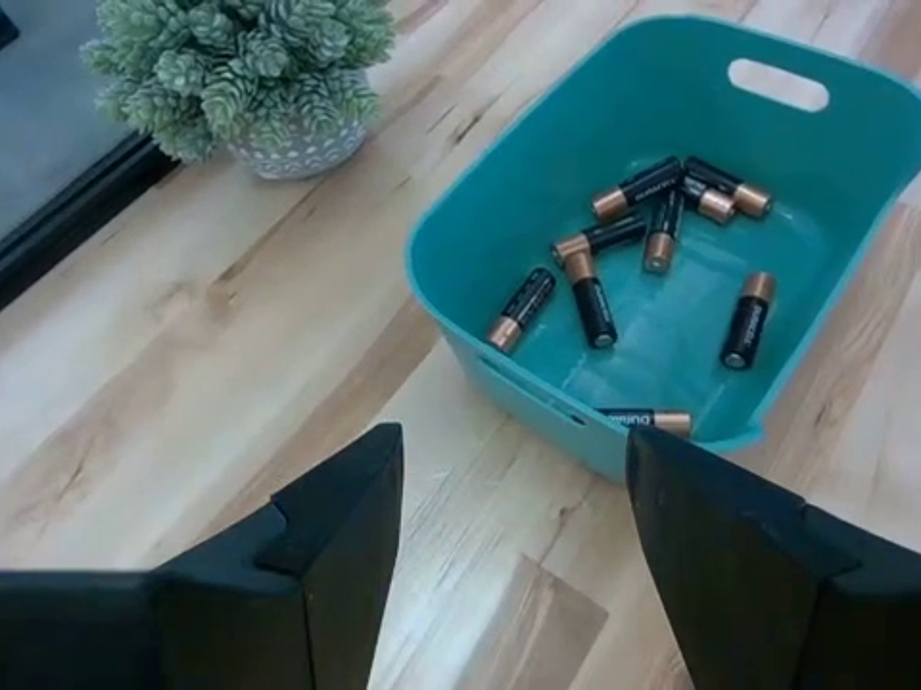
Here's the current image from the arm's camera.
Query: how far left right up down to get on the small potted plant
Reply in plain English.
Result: I'd say 0.115 m to the left and 0.079 m up.
